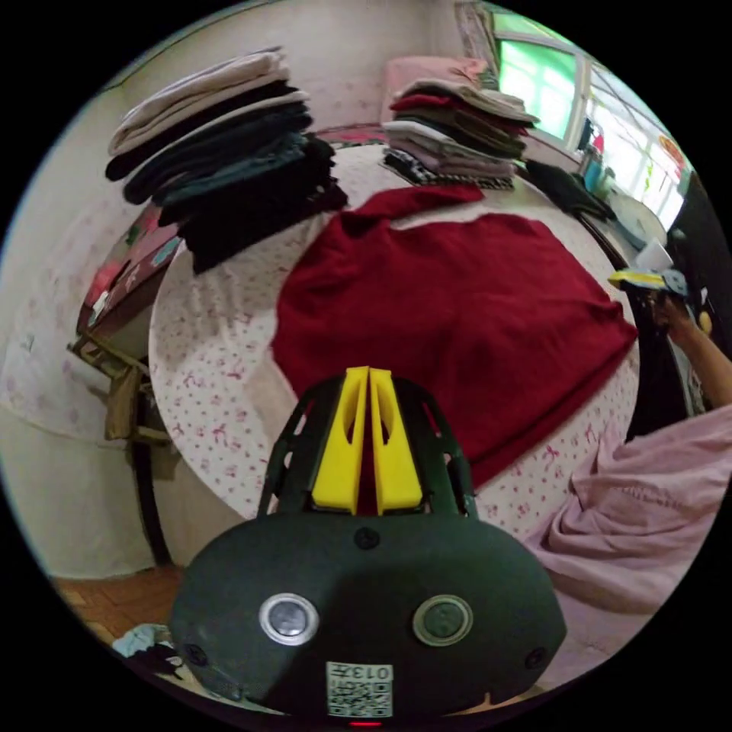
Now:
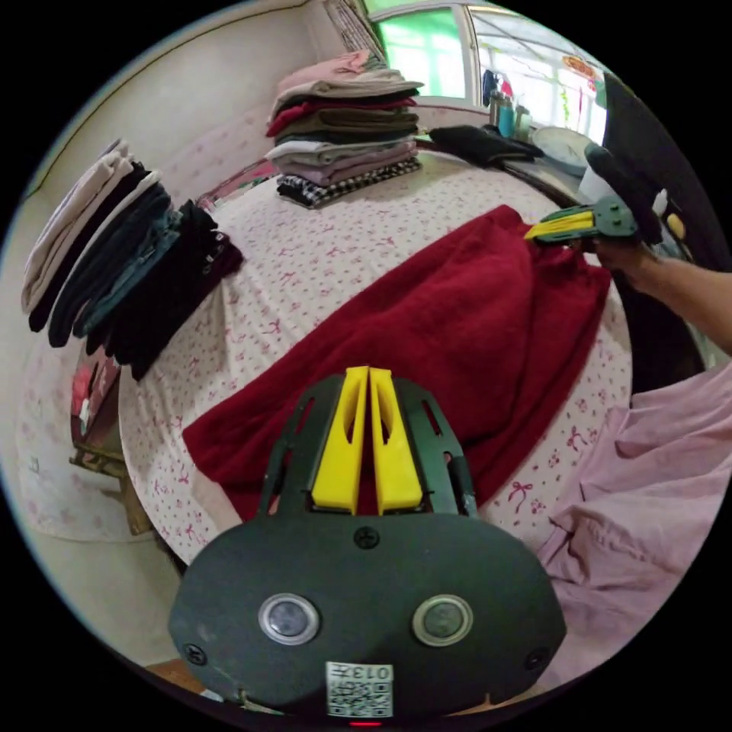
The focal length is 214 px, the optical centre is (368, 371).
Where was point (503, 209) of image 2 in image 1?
[570, 252]
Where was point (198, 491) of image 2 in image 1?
[253, 387]
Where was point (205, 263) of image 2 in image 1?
[313, 191]
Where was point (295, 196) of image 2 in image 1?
[402, 169]
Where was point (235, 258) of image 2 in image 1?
[340, 199]
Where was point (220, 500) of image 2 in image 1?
[284, 398]
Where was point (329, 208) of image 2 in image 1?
hidden
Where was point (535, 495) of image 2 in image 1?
[555, 459]
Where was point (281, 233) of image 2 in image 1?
hidden
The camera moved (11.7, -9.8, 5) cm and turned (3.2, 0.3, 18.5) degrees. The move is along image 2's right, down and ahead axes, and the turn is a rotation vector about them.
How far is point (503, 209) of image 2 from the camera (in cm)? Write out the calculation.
Match in image 1: (570, 252)
Lens distortion: too large to triangulate
Depth by eye ≈ 33.5 cm
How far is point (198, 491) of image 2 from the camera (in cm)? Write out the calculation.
Match in image 1: (253, 387)
Lens distortion: too large to triangulate
Depth by eye ≈ 24.4 cm
